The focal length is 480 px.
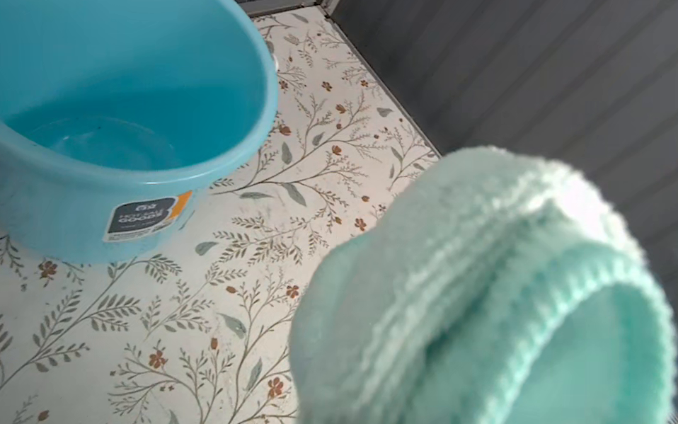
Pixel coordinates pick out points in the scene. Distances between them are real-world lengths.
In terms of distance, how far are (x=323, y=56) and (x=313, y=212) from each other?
262mm

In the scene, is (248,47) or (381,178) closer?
(248,47)

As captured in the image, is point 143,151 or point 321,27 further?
point 321,27

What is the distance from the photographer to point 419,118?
81.1 centimetres

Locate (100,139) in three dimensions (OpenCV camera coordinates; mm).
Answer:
(-229, -70, 499)

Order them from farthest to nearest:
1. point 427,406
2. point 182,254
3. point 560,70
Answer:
point 560,70 > point 182,254 > point 427,406

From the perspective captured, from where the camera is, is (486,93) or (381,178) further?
(486,93)

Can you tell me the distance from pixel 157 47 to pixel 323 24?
37.5 cm

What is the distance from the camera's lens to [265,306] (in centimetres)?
50.8

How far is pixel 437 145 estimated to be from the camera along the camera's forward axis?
2.657 feet

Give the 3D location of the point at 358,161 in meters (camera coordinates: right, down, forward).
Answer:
(0.031, -0.068, 0.658)

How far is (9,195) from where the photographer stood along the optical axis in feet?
1.180

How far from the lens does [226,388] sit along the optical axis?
46.0cm

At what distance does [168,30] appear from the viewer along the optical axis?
428 millimetres

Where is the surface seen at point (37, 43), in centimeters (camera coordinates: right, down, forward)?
(-23.3, -12.7, 39.8)

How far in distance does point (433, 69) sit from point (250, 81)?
0.436 m

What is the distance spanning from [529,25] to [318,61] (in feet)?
1.030

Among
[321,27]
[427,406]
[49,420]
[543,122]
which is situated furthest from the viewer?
[321,27]

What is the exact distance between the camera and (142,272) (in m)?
0.472

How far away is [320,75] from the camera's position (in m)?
0.701

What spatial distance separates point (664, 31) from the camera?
20.29 inches

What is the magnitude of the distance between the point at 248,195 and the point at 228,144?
164mm

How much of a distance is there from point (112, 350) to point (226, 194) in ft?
0.581
